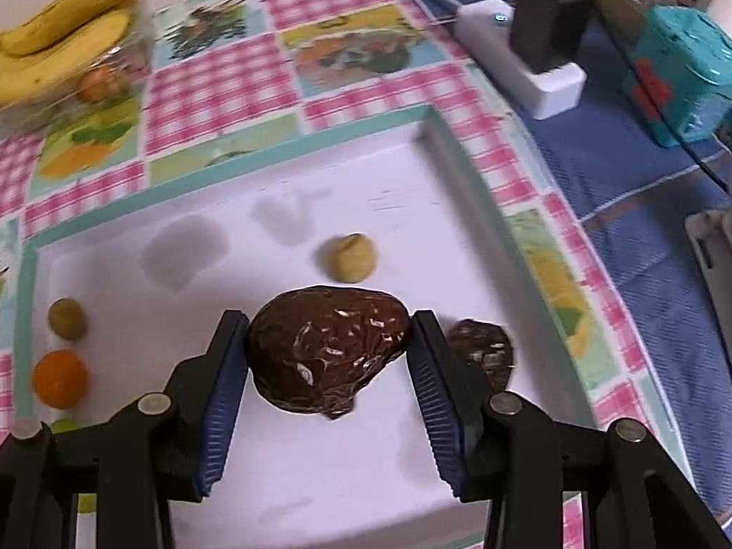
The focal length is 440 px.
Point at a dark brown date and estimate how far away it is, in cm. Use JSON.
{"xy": [327, 353], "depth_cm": 10.4}
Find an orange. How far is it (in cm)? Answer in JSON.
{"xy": [62, 377], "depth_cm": 19.5}
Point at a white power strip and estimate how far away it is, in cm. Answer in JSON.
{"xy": [521, 56], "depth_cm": 27.4}
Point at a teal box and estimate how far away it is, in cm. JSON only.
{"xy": [681, 69], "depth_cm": 20.6}
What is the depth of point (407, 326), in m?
0.11
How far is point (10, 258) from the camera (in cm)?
28.2
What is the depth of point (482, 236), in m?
0.23
